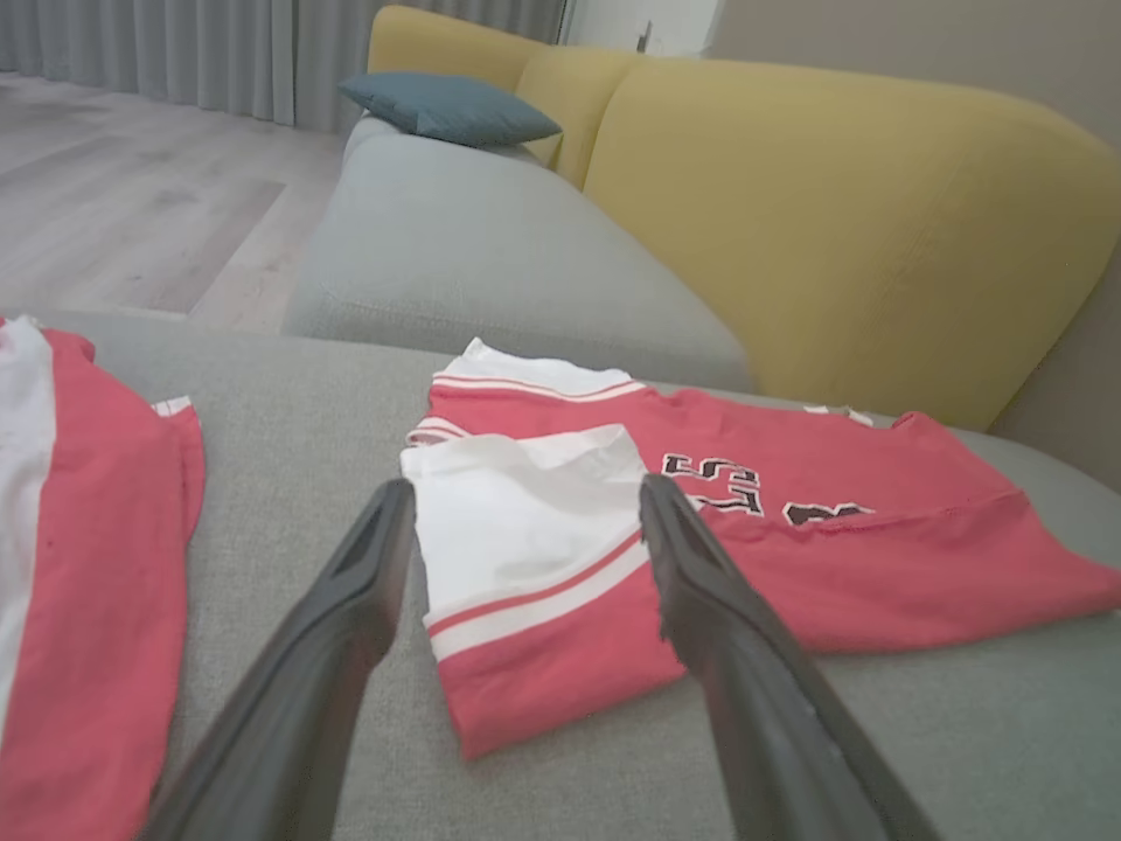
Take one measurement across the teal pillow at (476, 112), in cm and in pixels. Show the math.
True size ≈ 65.5 cm
Edge pixels: (339, 85), (561, 130)
Size in the image = √((561 - 339)² + (130 - 85)²) = 227 px
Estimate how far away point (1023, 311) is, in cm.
62.8
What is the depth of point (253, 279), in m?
1.343
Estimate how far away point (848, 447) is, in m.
0.418
